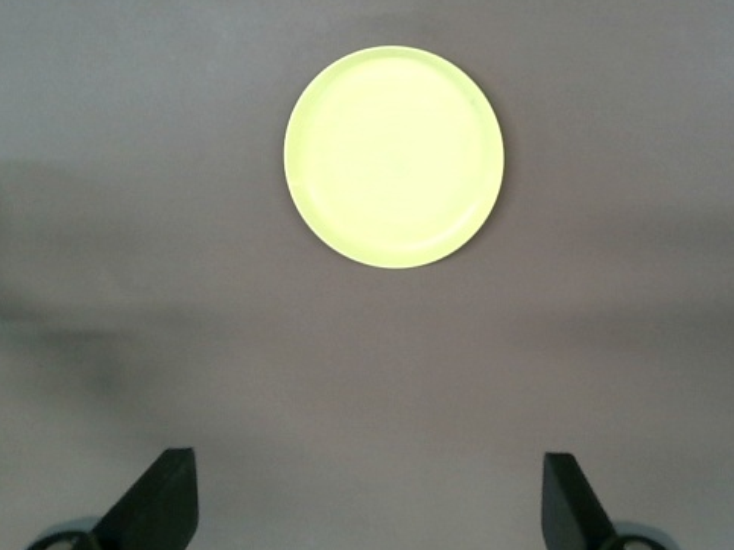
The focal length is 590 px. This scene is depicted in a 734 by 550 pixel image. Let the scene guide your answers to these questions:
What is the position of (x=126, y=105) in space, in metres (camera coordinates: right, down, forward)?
(-0.213, -0.152, 0.535)

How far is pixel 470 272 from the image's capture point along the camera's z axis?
20.59 inches

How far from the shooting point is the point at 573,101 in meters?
0.465

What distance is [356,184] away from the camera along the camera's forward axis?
51.4cm

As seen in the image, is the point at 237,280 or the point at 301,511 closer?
the point at 237,280

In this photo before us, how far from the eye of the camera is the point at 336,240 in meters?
0.525

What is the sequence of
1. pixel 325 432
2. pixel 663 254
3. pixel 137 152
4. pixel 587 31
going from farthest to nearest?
pixel 325 432 > pixel 137 152 > pixel 663 254 > pixel 587 31

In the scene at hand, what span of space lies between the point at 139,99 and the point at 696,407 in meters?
0.576

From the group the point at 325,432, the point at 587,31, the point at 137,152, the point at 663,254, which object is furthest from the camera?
the point at 325,432

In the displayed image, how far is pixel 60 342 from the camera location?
0.621 metres

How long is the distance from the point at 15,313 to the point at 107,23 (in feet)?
0.997

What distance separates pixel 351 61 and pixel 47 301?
387 millimetres

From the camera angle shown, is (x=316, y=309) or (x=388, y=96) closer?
(x=388, y=96)

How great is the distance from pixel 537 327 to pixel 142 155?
15.40 inches

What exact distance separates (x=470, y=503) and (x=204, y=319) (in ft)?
1.049

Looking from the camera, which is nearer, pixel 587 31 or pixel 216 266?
pixel 587 31

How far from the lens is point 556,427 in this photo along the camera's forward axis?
55.0 cm

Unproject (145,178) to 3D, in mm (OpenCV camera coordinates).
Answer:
(-202, -89, 553)

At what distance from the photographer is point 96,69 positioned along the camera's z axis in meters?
0.531

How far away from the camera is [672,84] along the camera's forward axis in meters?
0.447

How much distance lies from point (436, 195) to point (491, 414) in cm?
21.7

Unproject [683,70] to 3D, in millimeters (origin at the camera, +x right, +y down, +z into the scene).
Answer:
(253, -164, 443)

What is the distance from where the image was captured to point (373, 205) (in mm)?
517
